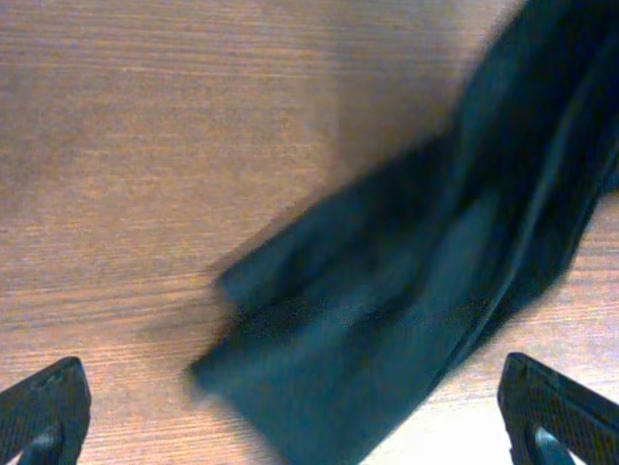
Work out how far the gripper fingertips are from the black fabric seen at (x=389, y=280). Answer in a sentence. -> The black fabric sits 19.3 centimetres from the gripper's fingertips.
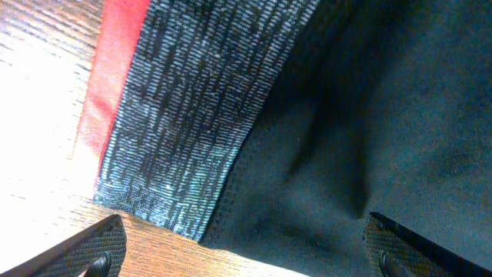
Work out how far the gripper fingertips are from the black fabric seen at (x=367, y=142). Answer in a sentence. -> The black fabric seen at (x=367, y=142) sits 5.4 centimetres from the gripper's fingertips.
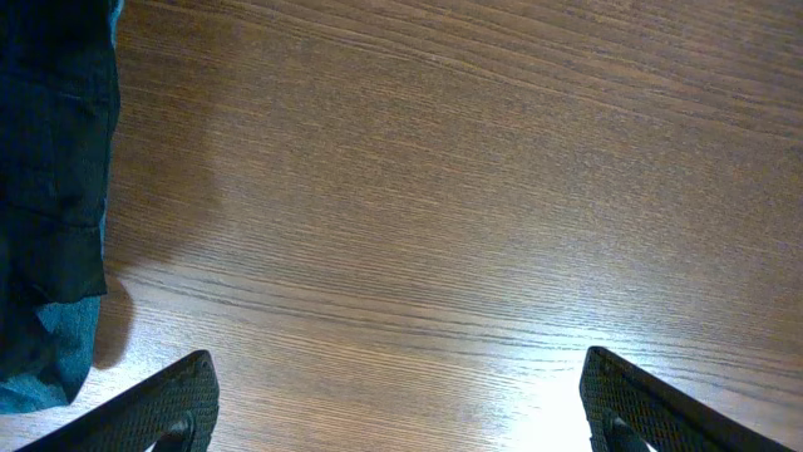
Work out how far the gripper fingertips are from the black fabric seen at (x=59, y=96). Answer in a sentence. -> The black fabric seen at (x=59, y=96) sits 18.6 centimetres from the gripper's fingertips.
